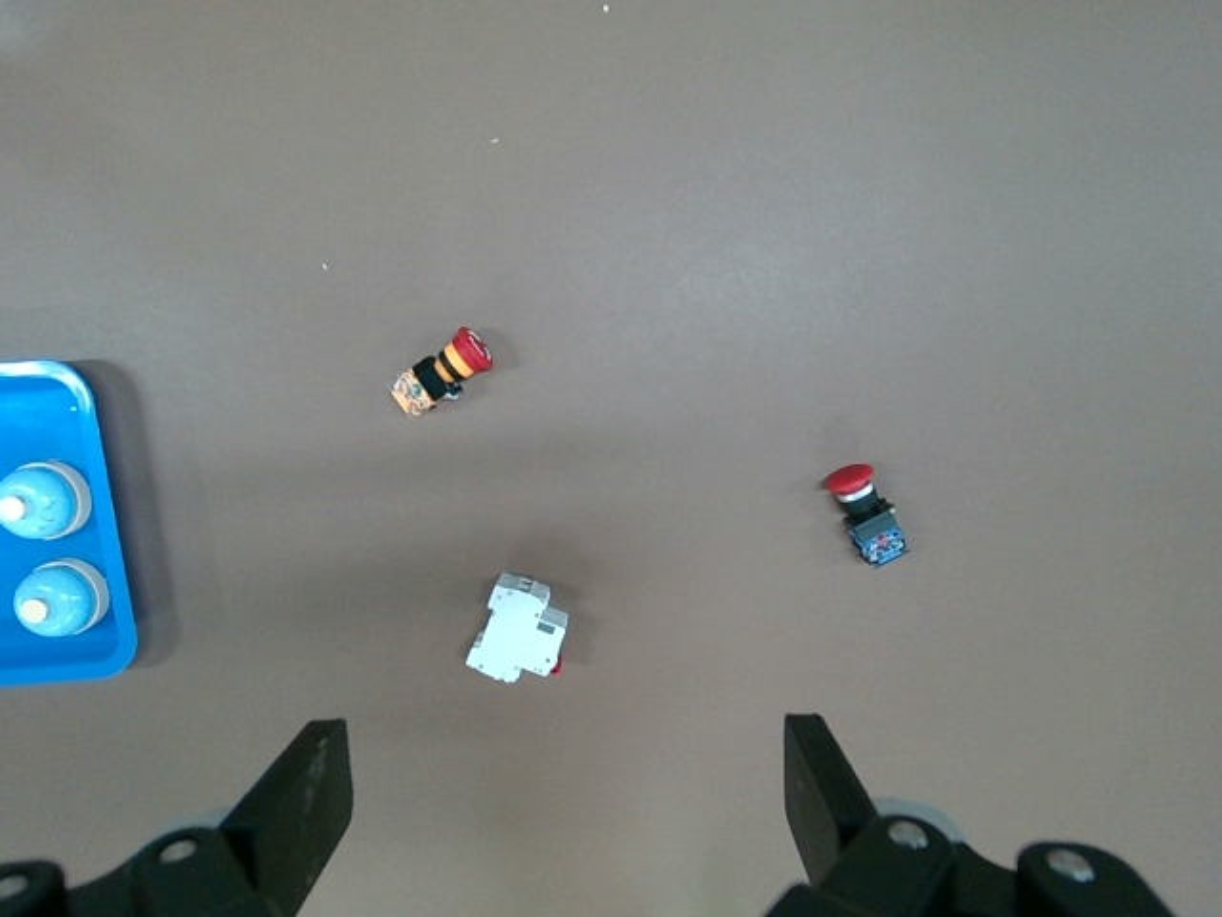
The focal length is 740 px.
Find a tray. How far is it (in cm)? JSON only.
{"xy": [79, 660], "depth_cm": 61.6}
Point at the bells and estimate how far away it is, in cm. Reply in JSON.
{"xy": [39, 509], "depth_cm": 57.8}
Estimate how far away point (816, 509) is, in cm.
60.8
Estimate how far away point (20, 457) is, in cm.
61.0
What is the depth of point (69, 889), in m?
0.104
